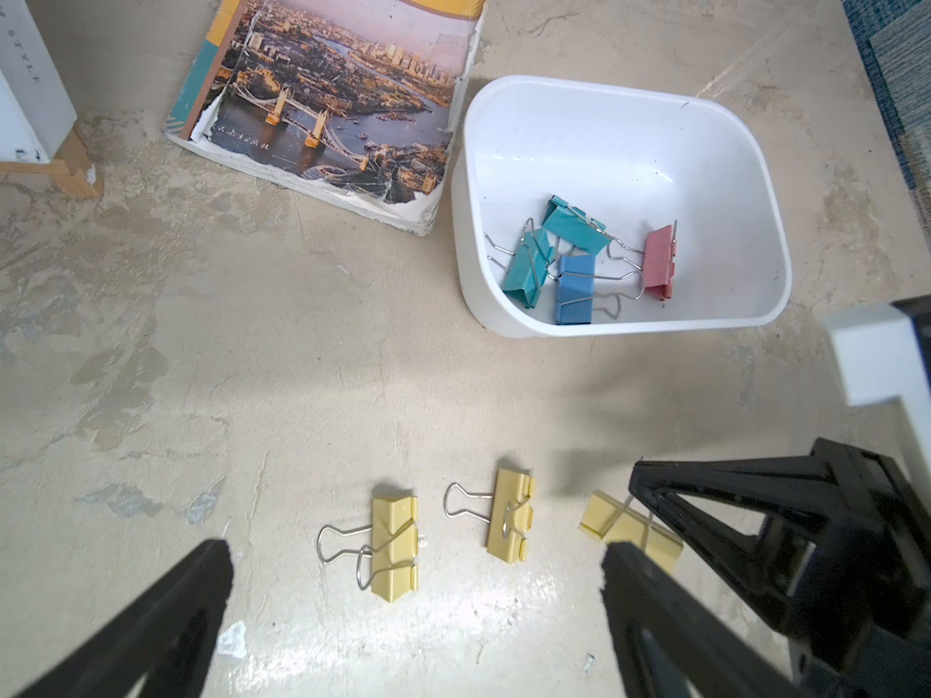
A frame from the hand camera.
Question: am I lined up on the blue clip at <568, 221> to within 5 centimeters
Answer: No.

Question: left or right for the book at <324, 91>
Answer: Left.

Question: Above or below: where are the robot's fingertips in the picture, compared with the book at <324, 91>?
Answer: Below.

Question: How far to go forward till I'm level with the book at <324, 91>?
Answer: Approximately 25 centimeters.

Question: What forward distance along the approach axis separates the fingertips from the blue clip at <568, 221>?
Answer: Approximately 24 centimeters.

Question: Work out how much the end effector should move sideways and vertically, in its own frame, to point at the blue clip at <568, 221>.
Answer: Right by 11 centimeters / up by 3 centimeters.

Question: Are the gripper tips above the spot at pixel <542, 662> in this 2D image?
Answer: Yes.

